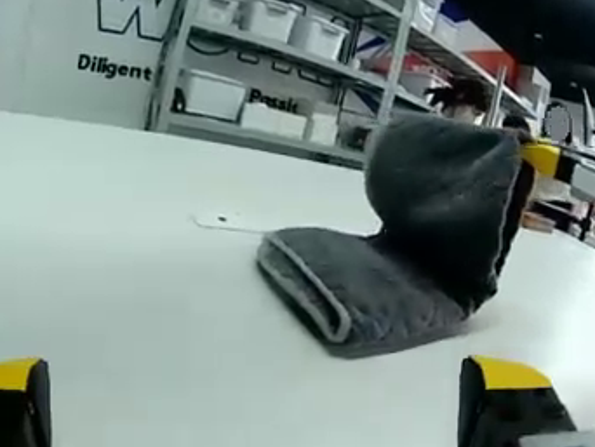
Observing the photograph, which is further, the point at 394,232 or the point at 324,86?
the point at 324,86

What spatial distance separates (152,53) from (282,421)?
260.6 centimetres

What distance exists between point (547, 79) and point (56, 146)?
6.495m

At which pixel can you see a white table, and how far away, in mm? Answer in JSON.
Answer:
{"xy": [37, 289], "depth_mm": 183}

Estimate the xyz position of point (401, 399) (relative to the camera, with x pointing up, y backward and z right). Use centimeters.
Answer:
(-10.4, -19.6, 6.4)

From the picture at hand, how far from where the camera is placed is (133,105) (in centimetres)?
228.3

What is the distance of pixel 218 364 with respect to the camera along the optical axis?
18.6 cm

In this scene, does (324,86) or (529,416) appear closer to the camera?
(529,416)

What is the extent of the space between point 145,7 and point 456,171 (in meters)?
2.534

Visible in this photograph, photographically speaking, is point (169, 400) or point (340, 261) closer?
point (169, 400)

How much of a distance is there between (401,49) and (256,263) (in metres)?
2.620

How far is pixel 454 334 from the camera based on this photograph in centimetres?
29.1

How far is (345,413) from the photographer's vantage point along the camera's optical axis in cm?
17.5

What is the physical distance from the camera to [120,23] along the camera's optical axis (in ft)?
6.603

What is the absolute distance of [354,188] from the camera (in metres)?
0.881

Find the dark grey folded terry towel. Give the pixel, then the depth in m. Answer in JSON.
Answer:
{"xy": [399, 251], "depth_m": 0.367}

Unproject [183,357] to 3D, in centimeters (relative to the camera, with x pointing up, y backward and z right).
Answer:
(-7.3, -18.1, -5.9)

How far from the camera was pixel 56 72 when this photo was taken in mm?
1913

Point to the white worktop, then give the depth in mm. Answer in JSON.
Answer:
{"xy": [124, 306], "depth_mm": 204}

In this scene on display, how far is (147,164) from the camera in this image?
0.557 meters
